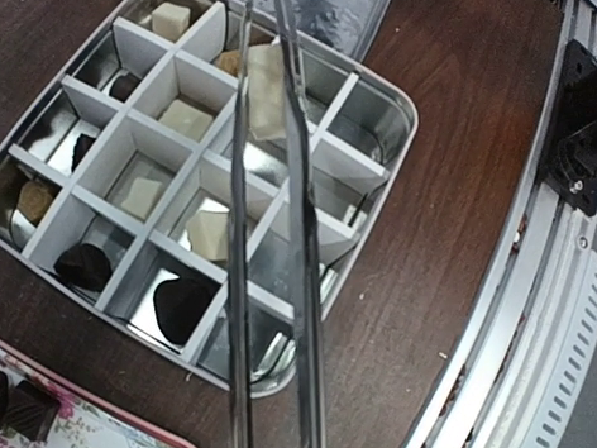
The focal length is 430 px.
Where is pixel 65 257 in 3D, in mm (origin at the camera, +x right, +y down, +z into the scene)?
(-121, 16, 198)

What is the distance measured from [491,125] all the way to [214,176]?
22.7 cm

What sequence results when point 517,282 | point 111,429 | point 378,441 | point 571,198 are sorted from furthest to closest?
point 571,198
point 517,282
point 378,441
point 111,429

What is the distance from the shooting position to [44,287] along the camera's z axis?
0.21 metres

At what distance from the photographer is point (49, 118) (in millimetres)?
205

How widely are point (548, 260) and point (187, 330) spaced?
0.27 metres

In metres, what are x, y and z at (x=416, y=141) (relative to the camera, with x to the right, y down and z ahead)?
(0.084, -0.059, 0.291)

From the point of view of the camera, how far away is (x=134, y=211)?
0.20 m

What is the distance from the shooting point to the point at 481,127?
0.31 meters

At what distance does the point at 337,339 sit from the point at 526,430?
164 mm

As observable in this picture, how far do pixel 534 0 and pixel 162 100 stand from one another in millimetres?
412

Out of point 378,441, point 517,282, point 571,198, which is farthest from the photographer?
point 571,198

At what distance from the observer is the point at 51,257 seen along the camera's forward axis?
7.50 inches

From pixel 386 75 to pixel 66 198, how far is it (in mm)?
234

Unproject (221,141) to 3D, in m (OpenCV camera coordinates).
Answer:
(-0.039, -0.043, 0.214)

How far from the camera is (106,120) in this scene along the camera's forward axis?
0.22 metres

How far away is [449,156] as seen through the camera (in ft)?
0.97

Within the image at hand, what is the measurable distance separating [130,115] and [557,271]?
1.029 ft

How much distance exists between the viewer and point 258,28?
0.771ft

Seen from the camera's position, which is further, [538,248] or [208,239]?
[538,248]

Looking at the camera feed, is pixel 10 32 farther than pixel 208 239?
Yes

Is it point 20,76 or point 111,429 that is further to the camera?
point 20,76

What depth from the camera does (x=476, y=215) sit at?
288 mm
